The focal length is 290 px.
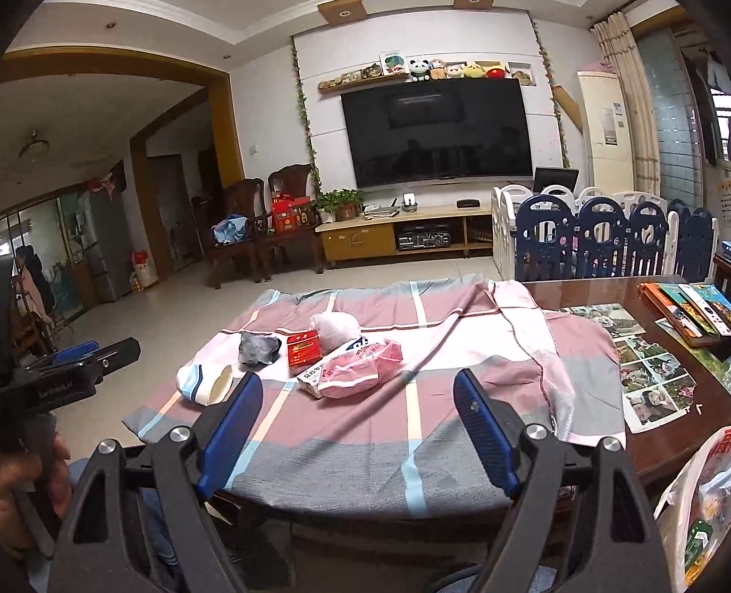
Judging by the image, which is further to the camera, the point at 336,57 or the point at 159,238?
the point at 159,238

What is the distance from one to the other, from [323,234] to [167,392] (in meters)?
2.120

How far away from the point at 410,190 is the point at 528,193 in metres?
1.086

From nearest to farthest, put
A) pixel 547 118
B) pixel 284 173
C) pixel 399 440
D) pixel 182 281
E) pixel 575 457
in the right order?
pixel 575 457
pixel 399 440
pixel 547 118
pixel 284 173
pixel 182 281

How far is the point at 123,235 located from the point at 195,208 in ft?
4.623

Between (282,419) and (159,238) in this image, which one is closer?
(282,419)

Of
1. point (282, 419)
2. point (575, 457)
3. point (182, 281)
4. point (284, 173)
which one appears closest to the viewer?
point (575, 457)

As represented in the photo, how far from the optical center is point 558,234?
1.260 metres

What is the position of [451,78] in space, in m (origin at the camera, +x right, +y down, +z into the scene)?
(0.769, -1.931, 1.964)

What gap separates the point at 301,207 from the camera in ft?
8.101

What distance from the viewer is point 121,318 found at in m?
2.494

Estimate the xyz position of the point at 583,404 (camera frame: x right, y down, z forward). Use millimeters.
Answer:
(269, 133, 265)

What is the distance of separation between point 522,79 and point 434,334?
281.8cm

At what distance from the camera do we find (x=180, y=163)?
3980 mm

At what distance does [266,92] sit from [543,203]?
2.830 m

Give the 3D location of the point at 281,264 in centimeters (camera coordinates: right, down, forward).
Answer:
(-87.1, -33.0, 290.7)

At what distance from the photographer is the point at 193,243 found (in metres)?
4.460

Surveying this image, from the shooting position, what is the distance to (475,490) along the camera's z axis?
0.193 meters

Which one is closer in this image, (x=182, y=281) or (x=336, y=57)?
(x=336, y=57)

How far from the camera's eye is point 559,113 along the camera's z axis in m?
1.886

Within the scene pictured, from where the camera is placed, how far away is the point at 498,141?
6.992 ft

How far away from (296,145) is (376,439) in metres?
2.935

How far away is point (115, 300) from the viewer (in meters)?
3.228
